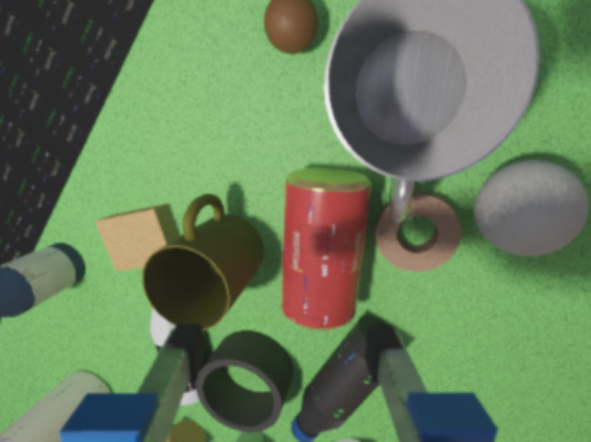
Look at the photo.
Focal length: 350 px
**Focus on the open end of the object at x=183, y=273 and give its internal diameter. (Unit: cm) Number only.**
7.1

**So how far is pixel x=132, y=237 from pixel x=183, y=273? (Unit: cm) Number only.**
6.7

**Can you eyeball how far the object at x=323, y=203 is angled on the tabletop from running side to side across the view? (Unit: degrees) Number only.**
88

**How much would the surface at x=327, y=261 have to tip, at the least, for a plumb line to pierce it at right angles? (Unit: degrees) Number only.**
15

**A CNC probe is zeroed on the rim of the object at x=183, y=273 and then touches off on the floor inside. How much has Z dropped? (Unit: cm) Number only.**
8.5

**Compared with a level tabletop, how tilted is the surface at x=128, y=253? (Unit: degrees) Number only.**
0

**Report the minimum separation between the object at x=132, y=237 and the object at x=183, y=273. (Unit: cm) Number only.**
1.7

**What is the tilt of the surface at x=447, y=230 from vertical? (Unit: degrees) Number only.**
90

